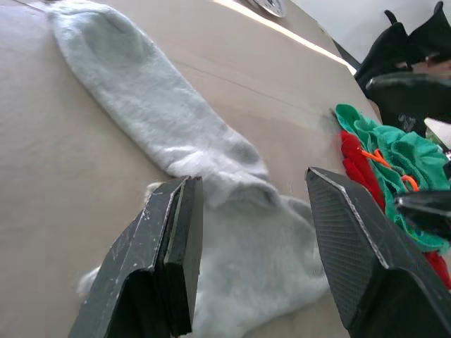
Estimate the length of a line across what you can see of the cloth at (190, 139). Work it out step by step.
Physical size: about 21.0 cm
Endpoints: (138, 29), (273, 317)
Size in the image = sqrt((273 - 138)^2 + (317 - 29)^2) = 318 px
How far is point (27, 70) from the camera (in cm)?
13.8
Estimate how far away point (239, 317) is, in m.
0.135
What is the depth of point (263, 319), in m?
0.145
